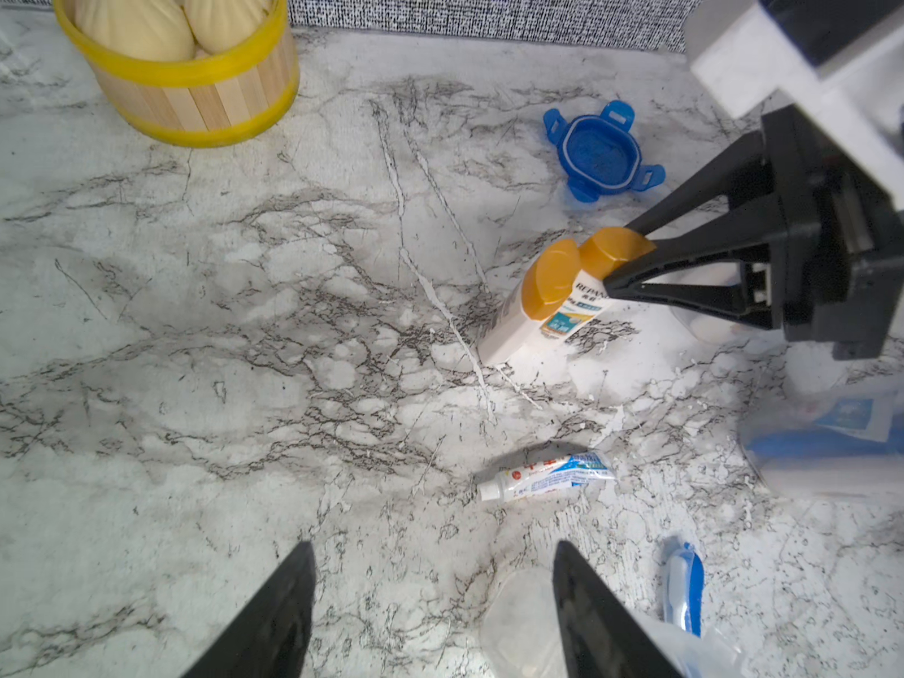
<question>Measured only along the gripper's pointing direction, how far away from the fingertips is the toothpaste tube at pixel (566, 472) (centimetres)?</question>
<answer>13.9 cm</answer>
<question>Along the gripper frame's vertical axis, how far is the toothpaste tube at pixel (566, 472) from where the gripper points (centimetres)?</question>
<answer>Down by 10.8 cm</answer>
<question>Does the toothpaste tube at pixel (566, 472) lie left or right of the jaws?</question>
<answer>Right</answer>
